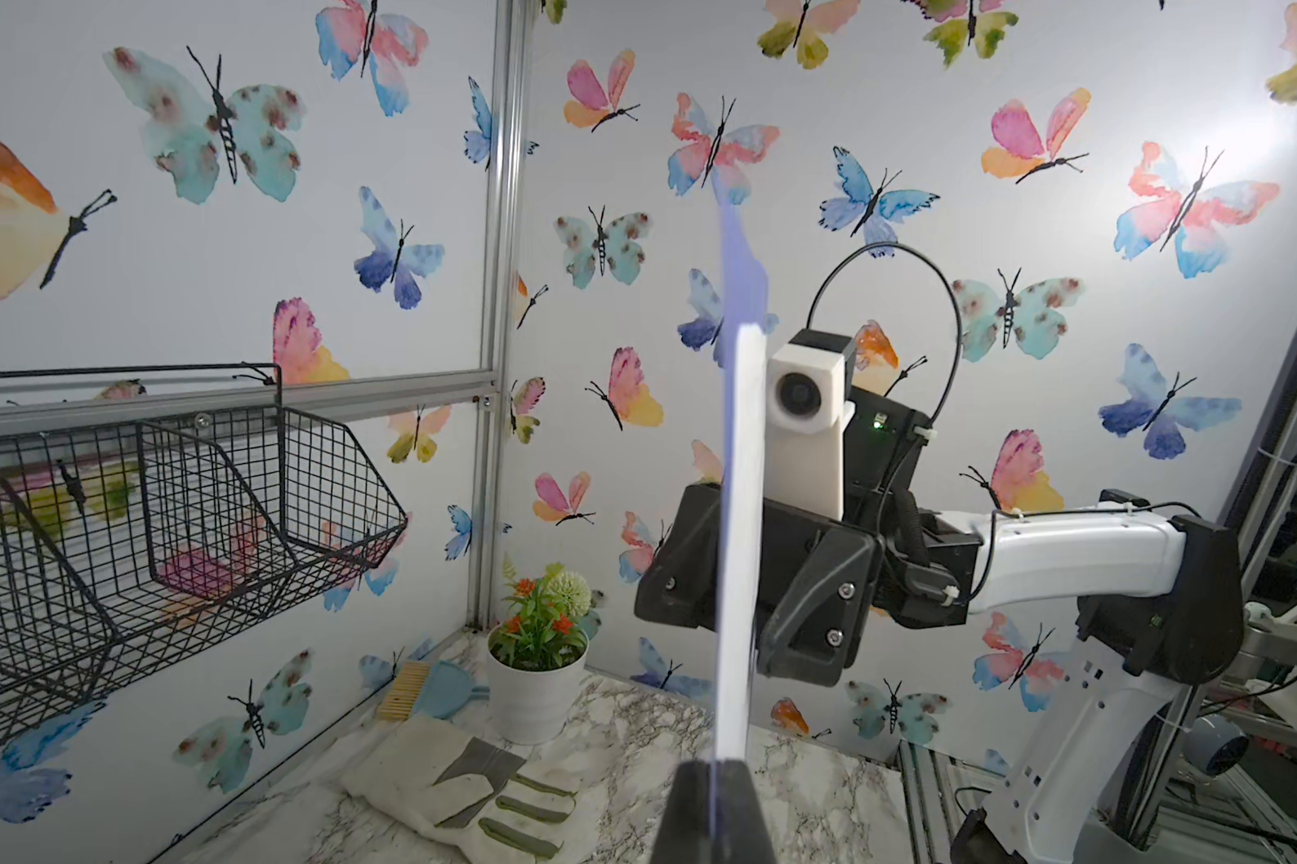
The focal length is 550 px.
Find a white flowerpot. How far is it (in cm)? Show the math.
Pixel: (532, 698)
Edges: (490, 693), (575, 700)
Apparent size = √((575 − 490)² + (700 − 693)²) = 85 px
Physical size ≈ 10.5 cm
Distance = focal length × physical size / apparent size = 550 × 10.5 / 85 = 67.9 cm
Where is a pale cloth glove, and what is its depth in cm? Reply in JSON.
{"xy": [483, 800], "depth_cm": 61.8}
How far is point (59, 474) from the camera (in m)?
0.388
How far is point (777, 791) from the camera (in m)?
0.718
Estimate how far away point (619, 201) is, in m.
0.769
